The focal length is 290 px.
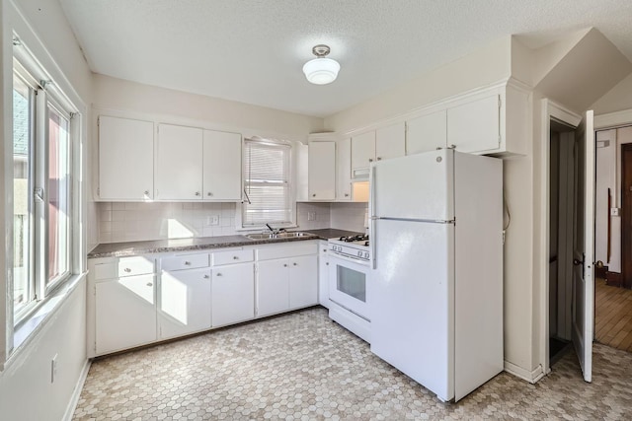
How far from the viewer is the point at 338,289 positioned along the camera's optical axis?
3215mm

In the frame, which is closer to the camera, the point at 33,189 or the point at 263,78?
the point at 33,189

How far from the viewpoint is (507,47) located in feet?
6.87

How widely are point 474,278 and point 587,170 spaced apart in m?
1.21

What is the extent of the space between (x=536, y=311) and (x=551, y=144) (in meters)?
1.74

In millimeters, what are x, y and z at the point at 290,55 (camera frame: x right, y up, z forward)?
(-207, 1273, 2383)

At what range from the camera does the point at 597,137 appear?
4801 millimetres

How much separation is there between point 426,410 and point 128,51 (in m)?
3.45

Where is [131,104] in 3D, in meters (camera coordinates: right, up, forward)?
(-1.83, 1.06, 2.88)

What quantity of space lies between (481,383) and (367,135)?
8.46 ft

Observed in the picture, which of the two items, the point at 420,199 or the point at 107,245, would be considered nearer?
the point at 420,199

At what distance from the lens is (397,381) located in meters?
2.23

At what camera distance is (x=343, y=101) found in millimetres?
3490

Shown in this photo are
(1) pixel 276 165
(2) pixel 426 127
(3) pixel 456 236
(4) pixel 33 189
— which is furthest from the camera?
(1) pixel 276 165

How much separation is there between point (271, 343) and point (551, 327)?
2.89 meters

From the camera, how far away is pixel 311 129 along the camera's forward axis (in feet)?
13.5

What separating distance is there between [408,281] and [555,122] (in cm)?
190

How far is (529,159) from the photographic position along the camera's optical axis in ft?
7.38

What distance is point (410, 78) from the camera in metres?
2.81

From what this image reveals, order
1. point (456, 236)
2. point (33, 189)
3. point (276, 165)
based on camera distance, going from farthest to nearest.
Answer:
point (276, 165) → point (456, 236) → point (33, 189)

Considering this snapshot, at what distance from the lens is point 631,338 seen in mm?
2863

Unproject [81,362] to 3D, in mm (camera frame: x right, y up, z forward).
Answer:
(-1799, -1167, 2227)

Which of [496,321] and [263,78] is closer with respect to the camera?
[496,321]
